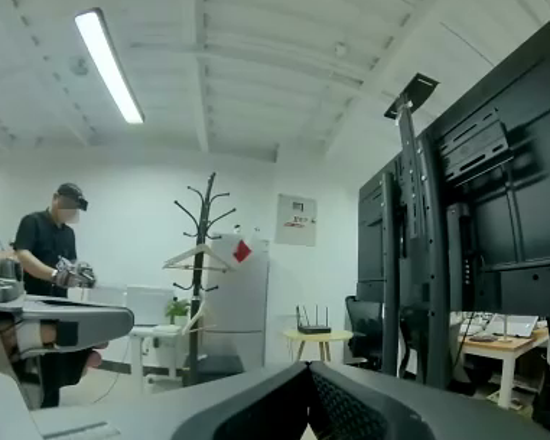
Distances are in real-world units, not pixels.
distance the spot at column 417, row 88 and the spot at column 178, row 179
roughly 2.57 m
Relative to the camera, is the spot at column 417, row 88 farther off than the spot at column 139, row 381?
nope
The spot at column 192, row 196 and the spot at column 507, row 286: which one is nearer to the camera?
the spot at column 507, row 286
How much distance separates the camera from the spot at column 342, row 273?
roughly 2.37 m
Please compute the straight-line distance between the spot at column 149, row 212 and the spot at column 139, row 381.
roughly 1.79 m
How far from the camera would you say the spot at column 149, row 212 is?
roughly 2.42 m
I want to know how far the spot at column 507, row 286 is from the spot at column 342, row 273.
roughly 2.16 m
At what distance from the camera does the spot at column 178, row 179 appear?
roughly 2.60 m
